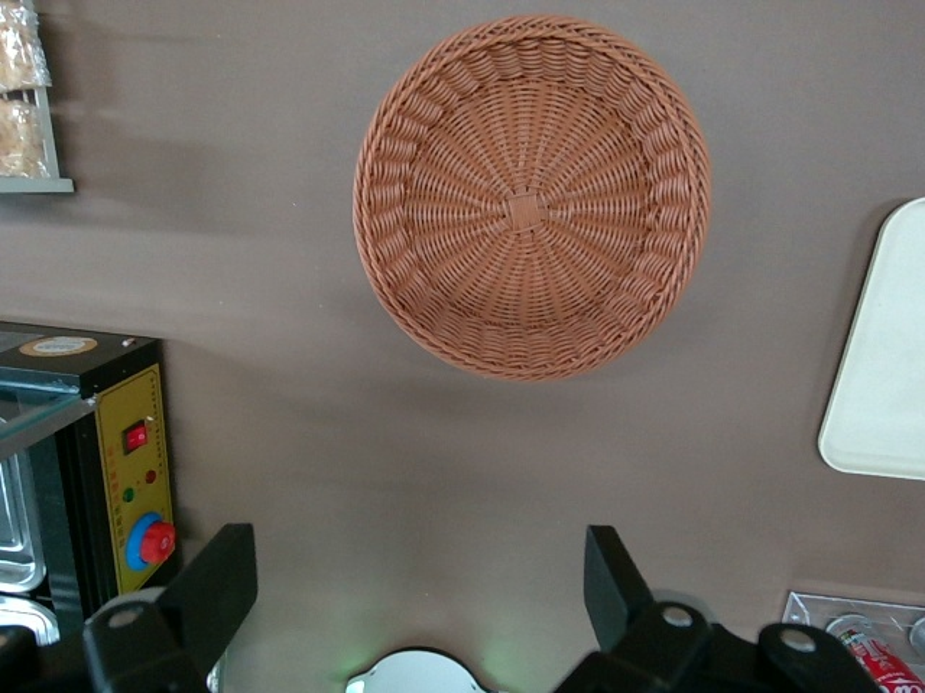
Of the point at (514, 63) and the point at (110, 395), the point at (110, 395) is higher.
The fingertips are 15.5 inches off the work surface.
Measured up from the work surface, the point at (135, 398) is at 2.3 inches.
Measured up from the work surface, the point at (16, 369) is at 4.7 inches.
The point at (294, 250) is 0.0 inches above the work surface.
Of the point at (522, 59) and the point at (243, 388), the point at (522, 59) is higher.
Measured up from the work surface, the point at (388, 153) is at 1.6 inches.
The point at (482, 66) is 1.4 inches above the work surface.
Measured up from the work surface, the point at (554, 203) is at 0.6 inches.
